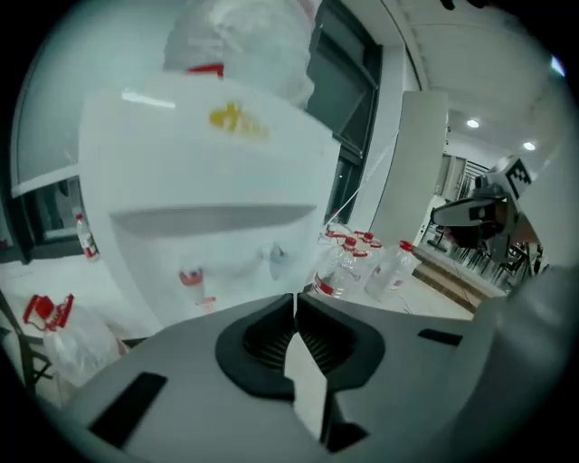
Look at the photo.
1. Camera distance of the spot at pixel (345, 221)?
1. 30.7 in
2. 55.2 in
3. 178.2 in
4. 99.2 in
2. 55.2 in
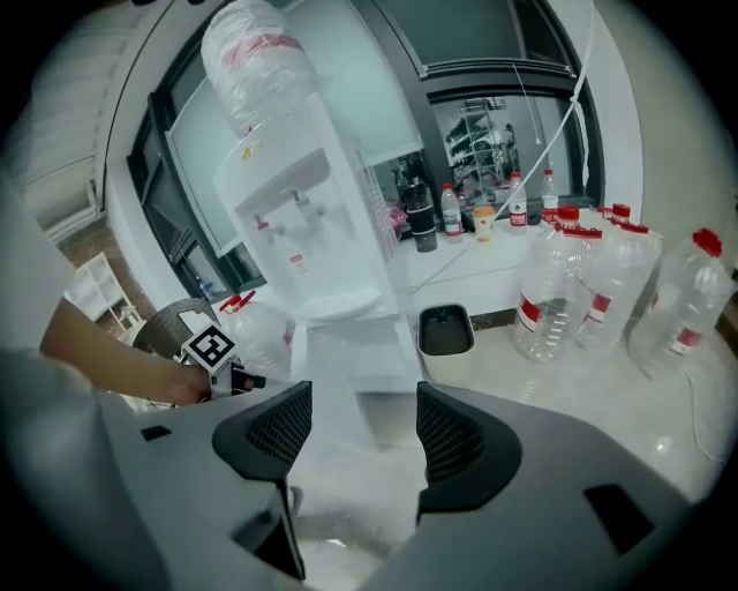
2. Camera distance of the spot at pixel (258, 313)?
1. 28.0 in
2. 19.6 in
1. 28.0 in
